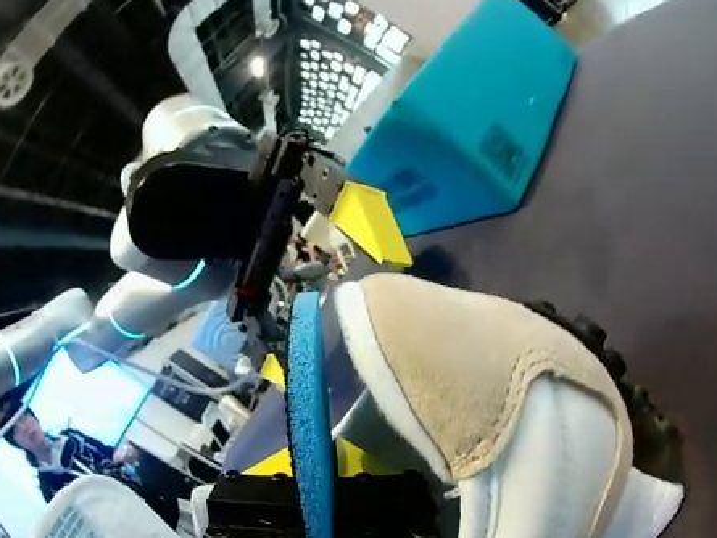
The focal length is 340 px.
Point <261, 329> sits 0.21 m from the camera.
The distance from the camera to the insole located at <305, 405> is 0.07 m.
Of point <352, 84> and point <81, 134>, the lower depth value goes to point <81, 134>.
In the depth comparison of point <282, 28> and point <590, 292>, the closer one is point <590, 292>.
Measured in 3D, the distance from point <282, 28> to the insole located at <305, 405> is 7.78 m.
